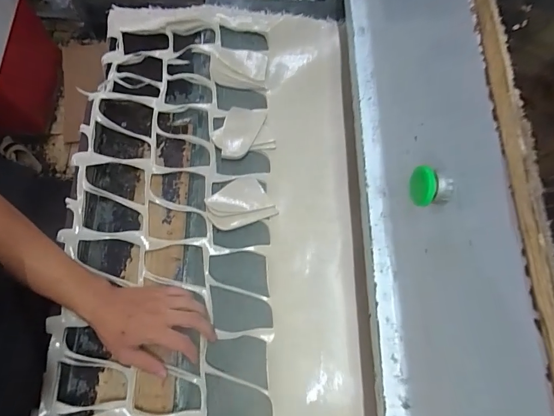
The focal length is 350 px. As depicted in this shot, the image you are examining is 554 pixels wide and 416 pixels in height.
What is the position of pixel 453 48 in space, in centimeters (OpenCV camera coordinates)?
(29.2, -26.6, 61.9)

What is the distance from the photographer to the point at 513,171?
0.269 m

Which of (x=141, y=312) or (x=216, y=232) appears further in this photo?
(x=216, y=232)

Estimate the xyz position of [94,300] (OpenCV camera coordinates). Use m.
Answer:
(-0.233, 0.118, 0.424)

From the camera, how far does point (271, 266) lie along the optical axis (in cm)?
52.6

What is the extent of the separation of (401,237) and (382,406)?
0.194 metres

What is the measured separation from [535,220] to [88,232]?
496 millimetres

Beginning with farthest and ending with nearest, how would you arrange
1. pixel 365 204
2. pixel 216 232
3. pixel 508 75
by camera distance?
pixel 216 232, pixel 365 204, pixel 508 75

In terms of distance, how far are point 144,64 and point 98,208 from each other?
11.88 inches

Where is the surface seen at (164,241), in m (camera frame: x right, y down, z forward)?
(-0.172, 0.051, 0.515)

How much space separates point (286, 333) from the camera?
49.9 centimetres

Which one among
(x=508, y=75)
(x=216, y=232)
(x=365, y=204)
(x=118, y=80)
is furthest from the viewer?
(x=118, y=80)

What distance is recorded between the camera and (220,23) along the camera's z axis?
65.9cm

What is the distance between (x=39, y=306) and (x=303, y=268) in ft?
1.194

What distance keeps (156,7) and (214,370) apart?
670 millimetres

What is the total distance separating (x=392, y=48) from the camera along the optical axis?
1.999 ft

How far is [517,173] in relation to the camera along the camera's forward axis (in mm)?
267

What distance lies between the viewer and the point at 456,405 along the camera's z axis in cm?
39.5

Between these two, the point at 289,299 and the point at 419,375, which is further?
the point at 289,299

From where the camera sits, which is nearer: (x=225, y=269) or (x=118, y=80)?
(x=225, y=269)

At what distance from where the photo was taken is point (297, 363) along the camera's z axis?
1.608 feet

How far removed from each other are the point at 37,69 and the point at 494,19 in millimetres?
1872

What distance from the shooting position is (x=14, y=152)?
1559 mm
